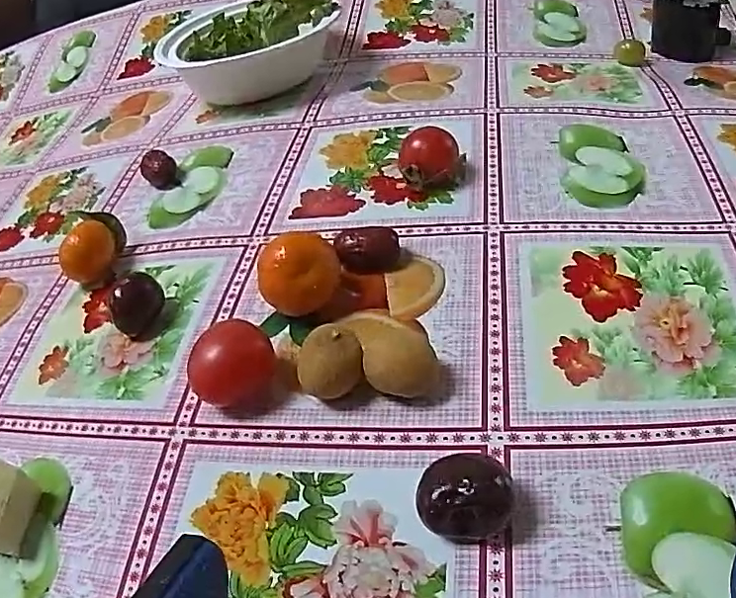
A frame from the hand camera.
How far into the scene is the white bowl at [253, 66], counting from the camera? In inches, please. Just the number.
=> 16
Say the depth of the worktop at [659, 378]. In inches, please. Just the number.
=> 8
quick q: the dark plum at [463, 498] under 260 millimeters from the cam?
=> Yes
